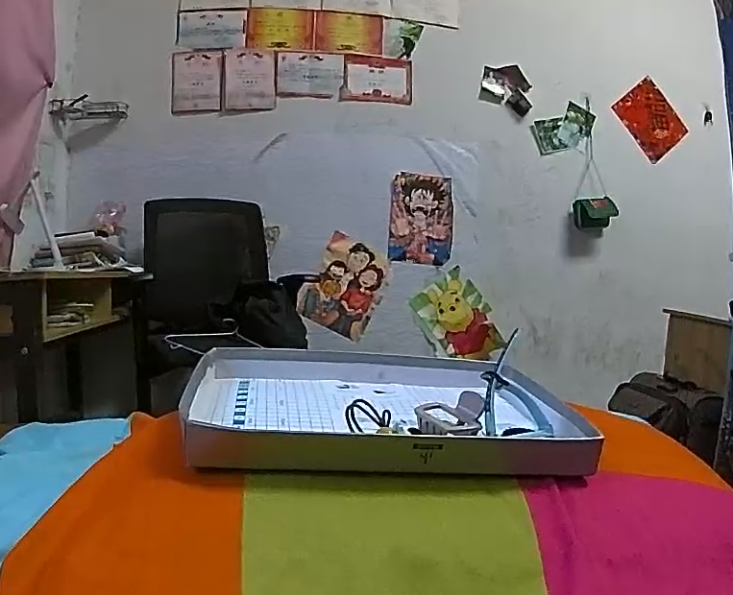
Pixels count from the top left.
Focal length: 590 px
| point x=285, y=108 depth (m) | 2.309 |
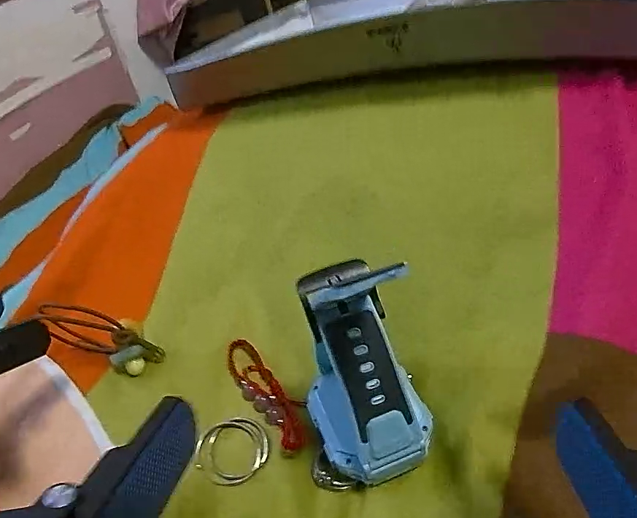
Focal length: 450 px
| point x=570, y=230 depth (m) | 0.160 |
